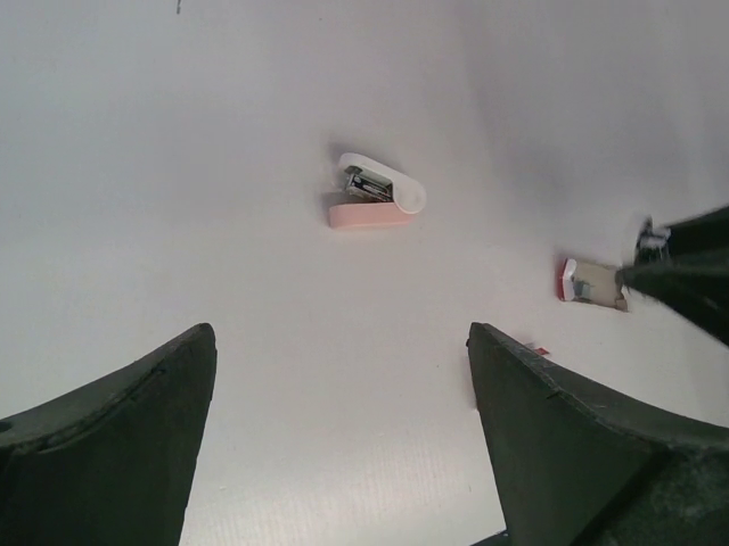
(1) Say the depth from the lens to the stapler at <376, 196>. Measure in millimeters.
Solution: 343 millimeters
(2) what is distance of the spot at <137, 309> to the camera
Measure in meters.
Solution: 0.293 meters
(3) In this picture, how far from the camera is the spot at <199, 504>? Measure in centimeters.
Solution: 29.3 centimeters
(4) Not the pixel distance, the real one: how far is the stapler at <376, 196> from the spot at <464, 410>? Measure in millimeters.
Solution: 175 millimeters
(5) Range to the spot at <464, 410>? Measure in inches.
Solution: 14.8 inches
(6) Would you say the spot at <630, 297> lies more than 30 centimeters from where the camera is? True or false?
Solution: true
